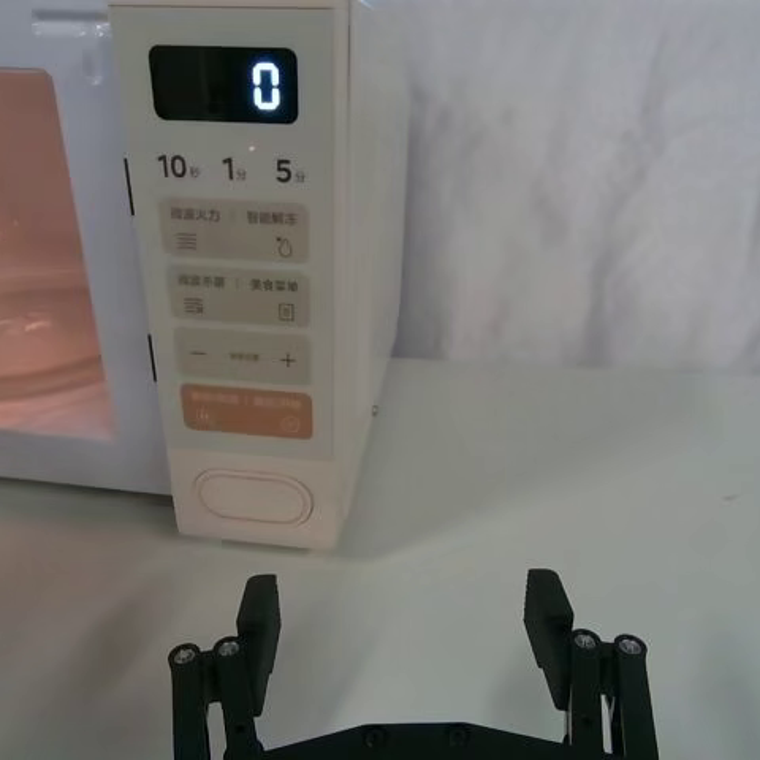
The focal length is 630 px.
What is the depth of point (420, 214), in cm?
56.5
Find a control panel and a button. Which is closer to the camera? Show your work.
Control panel: pixel (235, 285), depth ≈ 24.7 cm
Button: pixel (250, 499), depth ≈ 29.4 cm
Compare the depths: 24.7 < 29.4
Closer to the camera: control panel
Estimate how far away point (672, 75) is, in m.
0.505
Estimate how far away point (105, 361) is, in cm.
27.6
